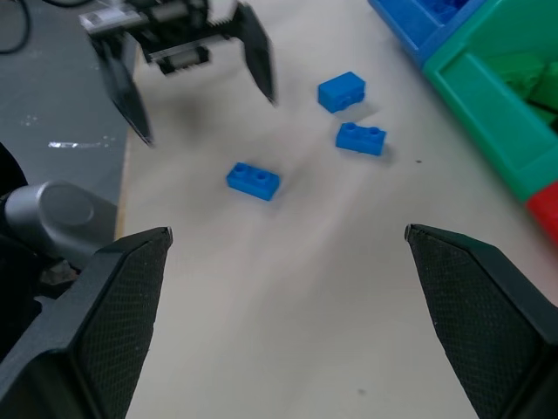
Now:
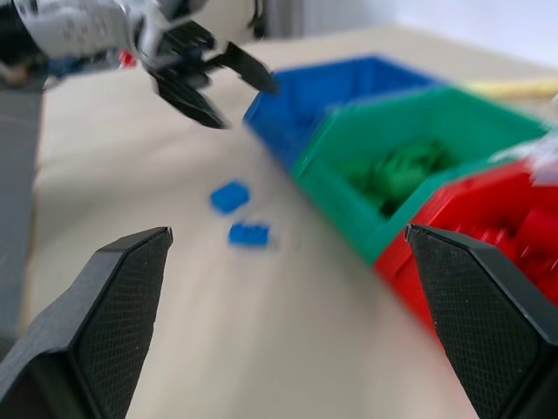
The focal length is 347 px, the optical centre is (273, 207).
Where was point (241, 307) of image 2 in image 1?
[342, 222]
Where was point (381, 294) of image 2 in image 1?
[521, 237]
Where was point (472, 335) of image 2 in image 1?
on the gripper
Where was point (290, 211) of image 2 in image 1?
[414, 118]
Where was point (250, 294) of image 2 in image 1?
[355, 209]
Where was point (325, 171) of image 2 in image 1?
[478, 68]
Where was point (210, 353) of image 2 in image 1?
[304, 265]
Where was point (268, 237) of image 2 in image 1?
[383, 145]
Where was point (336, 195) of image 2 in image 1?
[487, 101]
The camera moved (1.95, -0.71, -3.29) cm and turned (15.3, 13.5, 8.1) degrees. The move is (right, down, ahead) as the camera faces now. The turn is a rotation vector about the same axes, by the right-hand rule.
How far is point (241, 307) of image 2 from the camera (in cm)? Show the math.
Same point in image 1: (342, 222)
Lens distortion: small
Corrected for the turn = (342, 222) rotated by (-15.3, -13.5, -8.1) degrees = (269, 313)
Shift in x = 269 - 241 = 28 px
Pixels from centre = 269 - 273 = -4 px
Depth = (focal length × move right - pixels from centre × move ahead) / shift = (347 × 1.95 - (-4) × (-3.29)) / 28 = (676.65 - 13.16) / 28 = 663.49 / 28 = 23.7 cm
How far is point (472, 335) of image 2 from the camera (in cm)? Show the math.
Same point in image 1: it moves with the camera, so can't triangulate
Depth by eye ≈ 7.1 cm
